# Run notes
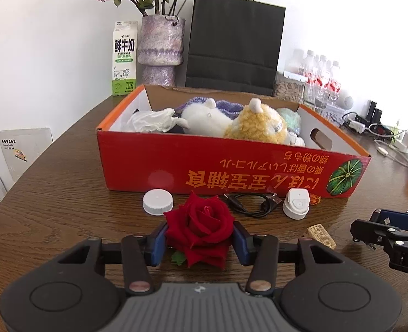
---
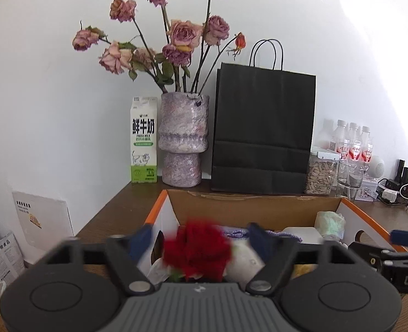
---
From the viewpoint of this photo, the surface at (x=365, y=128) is 55.1 cm away.
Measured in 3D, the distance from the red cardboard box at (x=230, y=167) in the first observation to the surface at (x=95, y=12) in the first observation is 72.3 cm.
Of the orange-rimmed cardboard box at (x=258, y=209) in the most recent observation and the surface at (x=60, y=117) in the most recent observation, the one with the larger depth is the surface at (x=60, y=117) in the most recent observation.
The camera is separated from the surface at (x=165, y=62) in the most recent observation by 46.3 cm.
